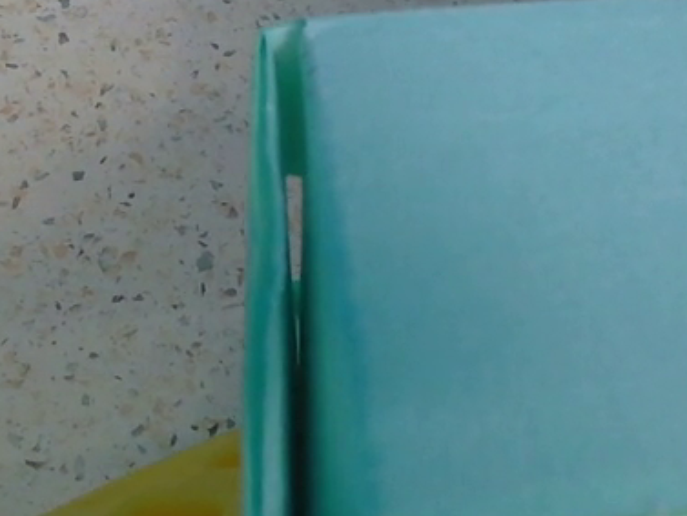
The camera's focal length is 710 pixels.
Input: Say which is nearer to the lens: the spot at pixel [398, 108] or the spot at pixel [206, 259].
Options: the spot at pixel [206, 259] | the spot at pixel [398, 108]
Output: the spot at pixel [398, 108]
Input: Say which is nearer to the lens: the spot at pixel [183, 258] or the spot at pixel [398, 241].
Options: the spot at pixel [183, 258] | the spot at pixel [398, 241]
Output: the spot at pixel [398, 241]
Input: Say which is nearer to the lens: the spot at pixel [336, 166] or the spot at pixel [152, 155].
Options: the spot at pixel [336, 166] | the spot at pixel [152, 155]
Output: the spot at pixel [336, 166]
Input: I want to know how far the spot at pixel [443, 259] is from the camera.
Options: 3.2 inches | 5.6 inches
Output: 3.2 inches
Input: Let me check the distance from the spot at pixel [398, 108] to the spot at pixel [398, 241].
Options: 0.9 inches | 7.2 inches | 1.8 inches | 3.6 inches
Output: 0.9 inches
